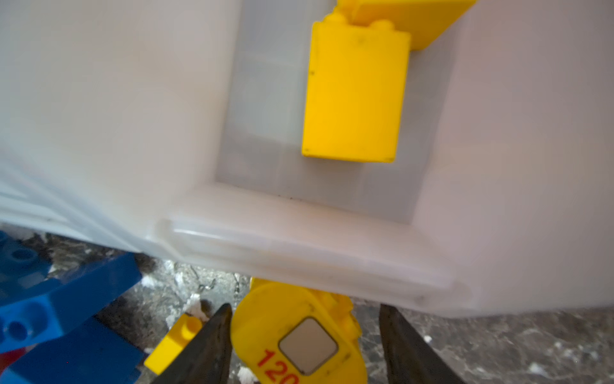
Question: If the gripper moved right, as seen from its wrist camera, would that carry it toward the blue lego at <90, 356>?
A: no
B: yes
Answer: A

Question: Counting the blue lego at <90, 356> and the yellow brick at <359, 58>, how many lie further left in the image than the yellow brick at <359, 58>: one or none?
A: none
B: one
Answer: B

